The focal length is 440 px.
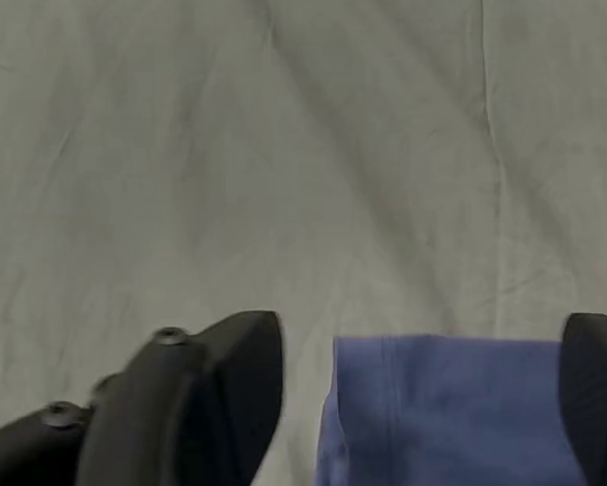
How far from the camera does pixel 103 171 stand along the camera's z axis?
15.0cm

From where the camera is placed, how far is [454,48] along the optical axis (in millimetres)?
162

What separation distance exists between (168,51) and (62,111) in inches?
2.00

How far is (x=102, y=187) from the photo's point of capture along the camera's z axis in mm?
148

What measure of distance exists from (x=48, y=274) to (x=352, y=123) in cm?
12.0

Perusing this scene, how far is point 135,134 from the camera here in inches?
6.07

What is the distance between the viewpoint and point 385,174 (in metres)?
0.142

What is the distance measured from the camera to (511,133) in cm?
14.6

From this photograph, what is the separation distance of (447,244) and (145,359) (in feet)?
0.302

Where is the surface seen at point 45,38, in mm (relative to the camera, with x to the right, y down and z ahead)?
(-128, -83, 173)

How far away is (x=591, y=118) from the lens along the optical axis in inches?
5.80

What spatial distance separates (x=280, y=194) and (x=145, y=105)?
0.065 meters

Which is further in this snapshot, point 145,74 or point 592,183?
point 145,74

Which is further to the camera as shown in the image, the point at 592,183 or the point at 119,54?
the point at 119,54

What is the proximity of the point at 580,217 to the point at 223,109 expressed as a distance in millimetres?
134

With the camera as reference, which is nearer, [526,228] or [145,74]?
[526,228]

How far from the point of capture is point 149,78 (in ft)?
0.531

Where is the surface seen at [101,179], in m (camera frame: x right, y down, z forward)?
(-0.073, -0.018, 0.149)

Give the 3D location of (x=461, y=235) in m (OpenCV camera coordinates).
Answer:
(0.049, -0.001, 0.133)

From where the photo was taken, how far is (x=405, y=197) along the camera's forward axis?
139 mm

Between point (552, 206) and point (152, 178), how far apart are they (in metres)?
0.139
